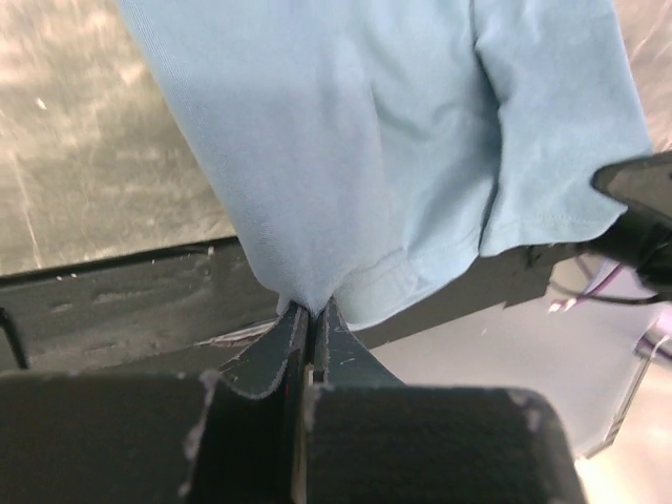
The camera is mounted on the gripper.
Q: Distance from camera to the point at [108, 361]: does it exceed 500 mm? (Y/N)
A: N
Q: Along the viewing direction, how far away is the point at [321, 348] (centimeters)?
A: 9.7 cm
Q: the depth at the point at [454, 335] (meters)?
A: 0.405 m
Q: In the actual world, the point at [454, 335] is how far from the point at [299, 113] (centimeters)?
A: 28.4 cm
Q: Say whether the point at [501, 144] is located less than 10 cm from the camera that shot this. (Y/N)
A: N
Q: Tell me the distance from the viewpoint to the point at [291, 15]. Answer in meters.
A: 0.212 m
